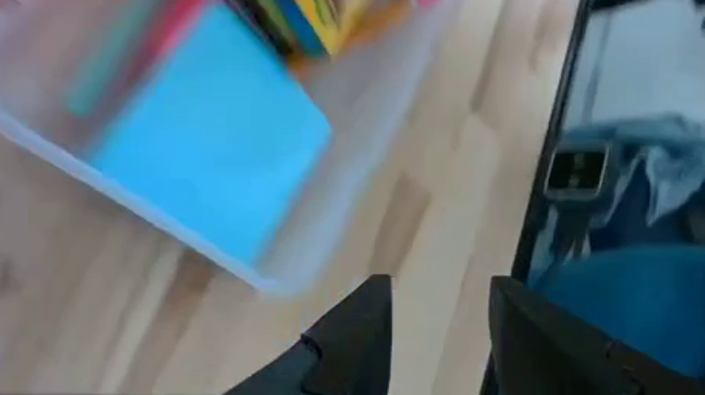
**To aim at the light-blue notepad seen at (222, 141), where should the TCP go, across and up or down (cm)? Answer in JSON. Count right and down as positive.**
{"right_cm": -8.5, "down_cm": -1.3}

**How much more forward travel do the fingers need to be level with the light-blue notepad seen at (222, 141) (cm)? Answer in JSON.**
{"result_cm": 10.7}

